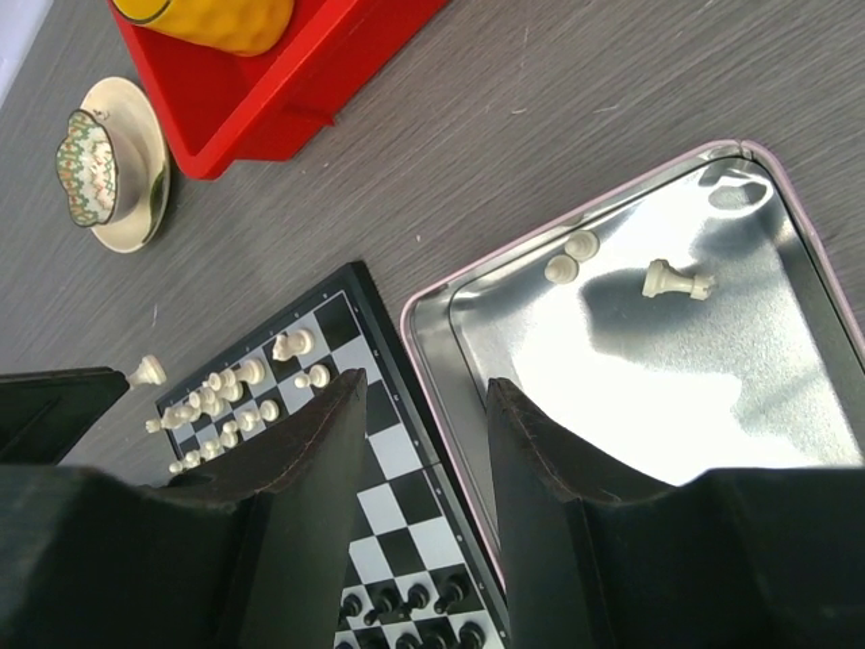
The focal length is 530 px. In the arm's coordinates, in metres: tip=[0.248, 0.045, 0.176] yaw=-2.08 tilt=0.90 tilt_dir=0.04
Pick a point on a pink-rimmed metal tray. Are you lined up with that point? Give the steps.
Pink-rimmed metal tray: at (730, 392)
Going straight down, the gripper lands at: (594, 324)
Gap right in the image ≈ 0.067 m
Gap up in the image ≈ -0.027 m
Image right, in the arm's axes = (cos(yaw), sin(yaw)) = (cos(-2.08), sin(-2.08)) = (-0.487, -0.873)
Image up, in the arm's axes = (-sin(yaw), cos(yaw)) = (0.873, -0.487)
Move = gap right × image right + gap up × image up = 0.067 × (-0.487, -0.873) + (-0.027) × (0.873, -0.487) = (-0.056, -0.045) m
New position = tip + move = (0.248, 0.045) + (-0.056, -0.045) = (0.192, 0.000) m
Length of the move = √((-0.056)² + (-0.045)²) = 0.072 m
Lined up (within 0.02 m)? 0.072 ≥ 0.02, so no
